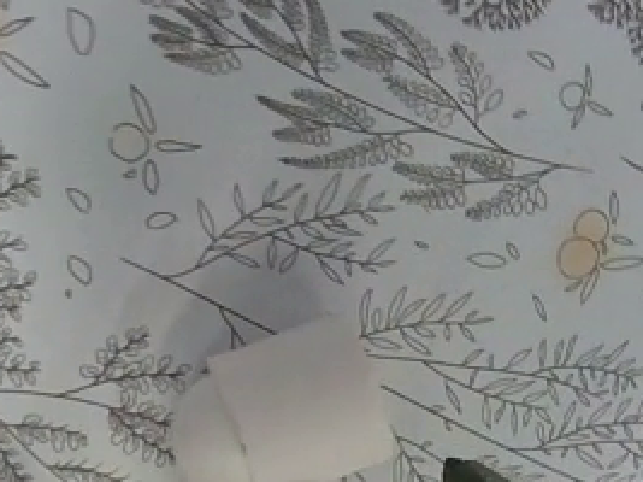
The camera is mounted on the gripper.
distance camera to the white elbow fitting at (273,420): 18.5 cm
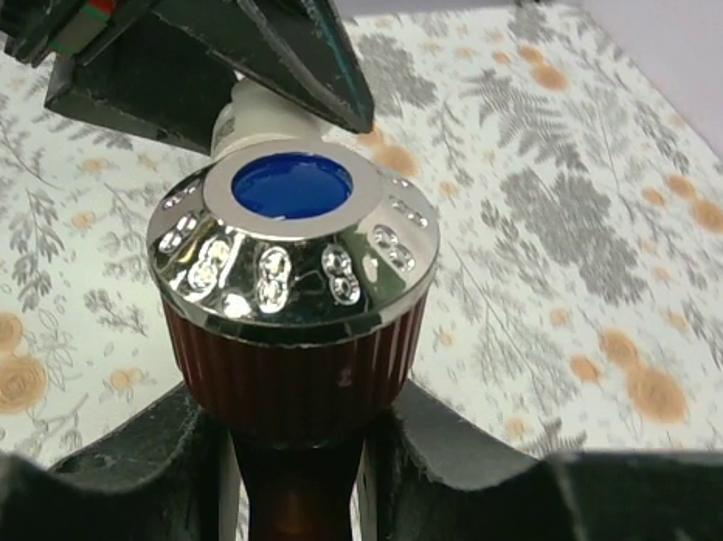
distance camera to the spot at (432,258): 8.1 cm
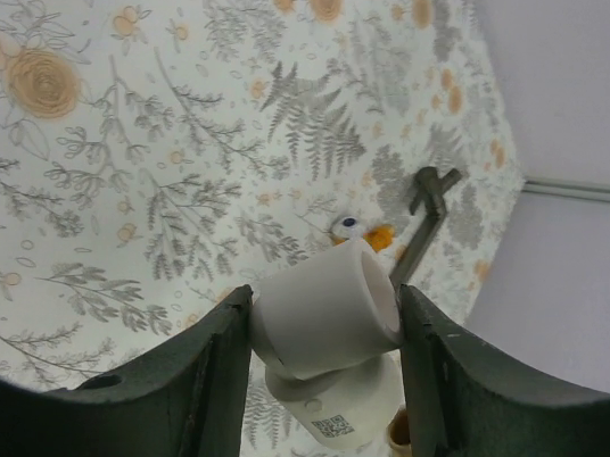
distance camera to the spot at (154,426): 6.6 cm
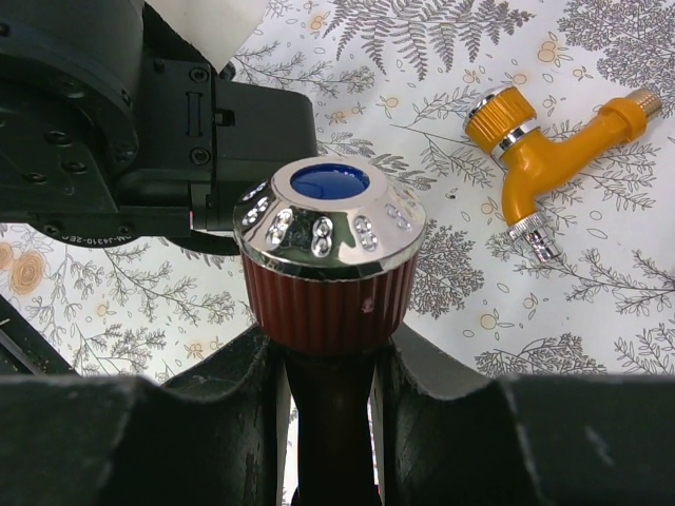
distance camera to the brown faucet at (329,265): 6.9 cm
